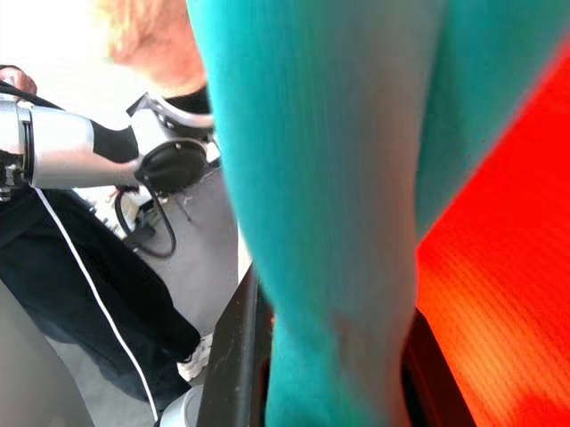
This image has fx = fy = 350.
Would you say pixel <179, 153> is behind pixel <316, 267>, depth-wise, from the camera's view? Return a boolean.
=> true
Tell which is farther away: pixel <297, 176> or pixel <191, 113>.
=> pixel <191, 113>
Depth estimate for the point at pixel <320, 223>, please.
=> 5.9 cm
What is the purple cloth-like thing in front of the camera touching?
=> It's teal, not purple, and it's between the gripper's fingers.
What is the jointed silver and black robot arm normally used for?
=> Moving and handling objects
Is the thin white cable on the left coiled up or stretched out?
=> Stretched out
